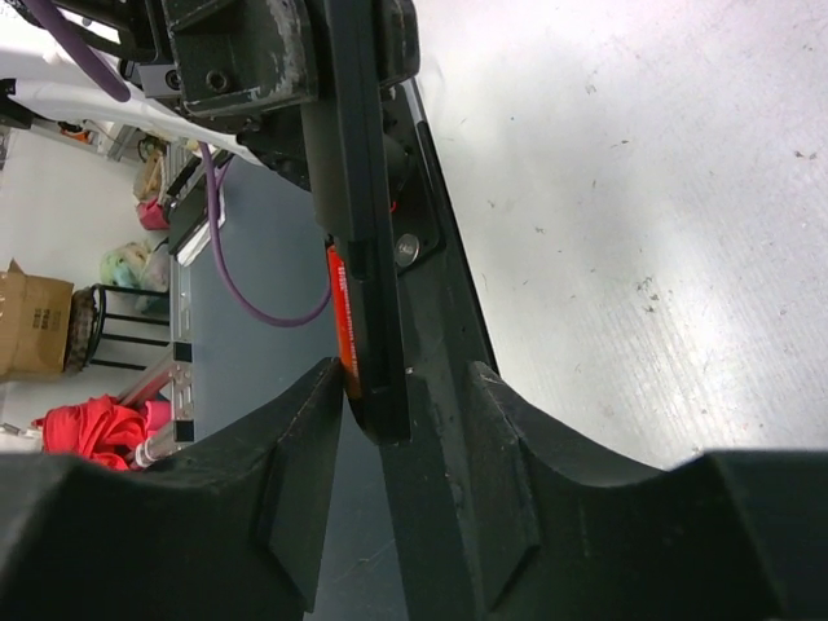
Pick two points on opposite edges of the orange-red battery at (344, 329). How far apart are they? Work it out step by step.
Physical size ≈ 4.0 cm
Edge pixels: (333, 246), (354, 398)
Size in pixels = √((354 − 333)² + (398 − 246)²) = 153 px
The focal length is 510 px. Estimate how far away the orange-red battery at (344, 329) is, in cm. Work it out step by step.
Depth = focal length × physical size / size in pixels = 510 × 4.0 / 153 = 13.3 cm
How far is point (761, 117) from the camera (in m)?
0.278
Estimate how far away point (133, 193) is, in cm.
344.5
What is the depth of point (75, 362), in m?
2.598
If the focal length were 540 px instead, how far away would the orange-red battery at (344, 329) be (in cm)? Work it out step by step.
Depth = focal length × physical size / size in pixels = 540 × 4.0 / 153 = 14.1 cm
